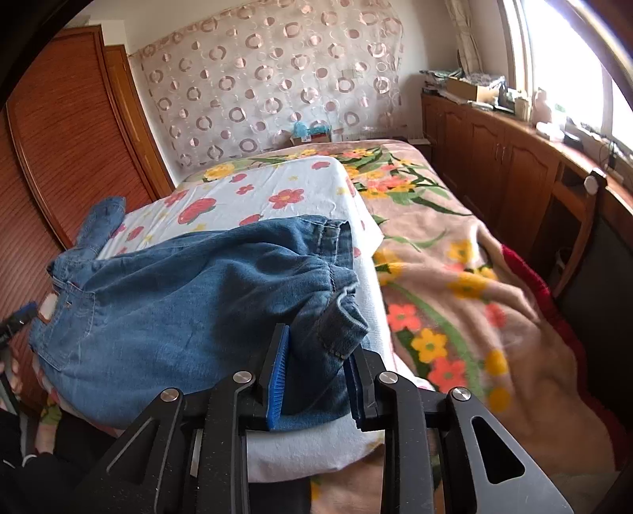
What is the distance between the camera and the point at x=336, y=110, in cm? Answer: Depth: 164.8 centimetres.
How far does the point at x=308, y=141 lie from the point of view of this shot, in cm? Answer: Somewhere near 166.9 centimetres.
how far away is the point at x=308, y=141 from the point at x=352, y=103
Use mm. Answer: About 496 millimetres.
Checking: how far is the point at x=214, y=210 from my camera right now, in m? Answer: Looks like 0.382 metres.
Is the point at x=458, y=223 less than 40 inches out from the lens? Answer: Yes.
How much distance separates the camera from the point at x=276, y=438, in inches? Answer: Around 5.4 inches.
